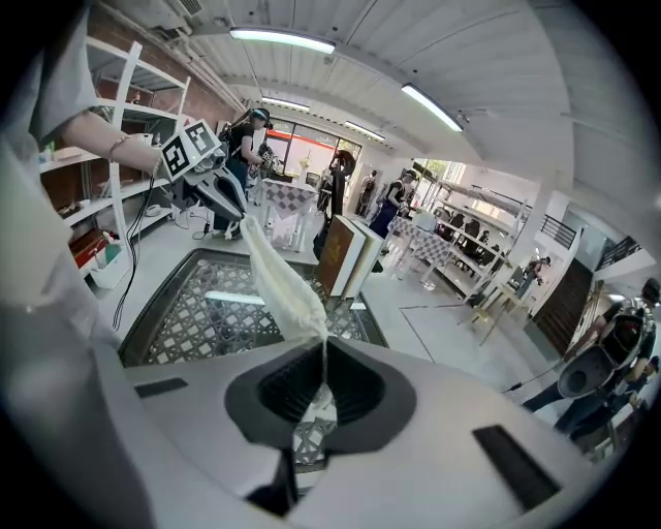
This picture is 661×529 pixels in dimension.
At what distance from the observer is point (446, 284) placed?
2676 millimetres

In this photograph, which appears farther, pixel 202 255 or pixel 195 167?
pixel 202 255

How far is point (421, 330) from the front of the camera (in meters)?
1.437

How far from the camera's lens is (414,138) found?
3.375 m

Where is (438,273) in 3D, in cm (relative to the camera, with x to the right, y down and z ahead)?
(251.8, 28.9, 309.4)

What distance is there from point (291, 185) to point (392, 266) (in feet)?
6.876

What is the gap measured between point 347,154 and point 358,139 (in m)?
5.108

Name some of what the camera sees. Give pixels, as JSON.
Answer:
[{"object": "bag", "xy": [281, 281]}]

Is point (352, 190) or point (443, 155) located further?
point (352, 190)

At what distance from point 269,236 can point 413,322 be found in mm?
2245

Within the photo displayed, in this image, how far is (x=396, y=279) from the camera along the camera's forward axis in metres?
2.233

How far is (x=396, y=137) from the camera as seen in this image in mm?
3519

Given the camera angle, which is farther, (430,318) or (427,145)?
(427,145)

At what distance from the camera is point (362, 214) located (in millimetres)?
5553

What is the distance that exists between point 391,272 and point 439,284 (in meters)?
1.123

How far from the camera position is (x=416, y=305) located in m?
1.795

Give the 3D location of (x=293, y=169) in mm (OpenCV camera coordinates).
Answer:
(-1194, -3236, 5052)

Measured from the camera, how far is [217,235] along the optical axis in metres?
1.772
